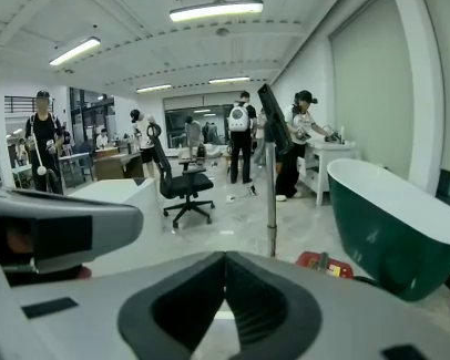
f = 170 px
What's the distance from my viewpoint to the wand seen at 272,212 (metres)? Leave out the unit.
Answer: 0.6
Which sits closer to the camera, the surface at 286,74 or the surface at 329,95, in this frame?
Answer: surface at 329,95
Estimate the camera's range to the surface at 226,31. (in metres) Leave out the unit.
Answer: 2.0
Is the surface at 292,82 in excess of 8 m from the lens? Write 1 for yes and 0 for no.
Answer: 0
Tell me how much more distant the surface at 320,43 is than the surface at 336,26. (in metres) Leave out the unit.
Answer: 0.4
